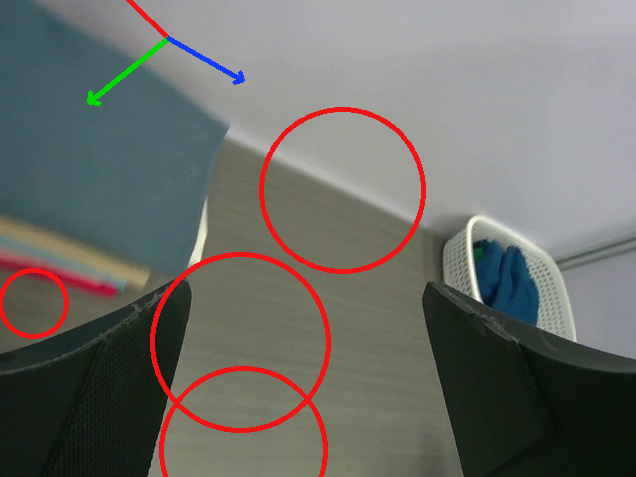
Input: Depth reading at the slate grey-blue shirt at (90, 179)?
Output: 34.7 centimetres.
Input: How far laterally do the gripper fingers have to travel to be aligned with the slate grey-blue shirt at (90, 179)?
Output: Left by 20.0 centimetres.
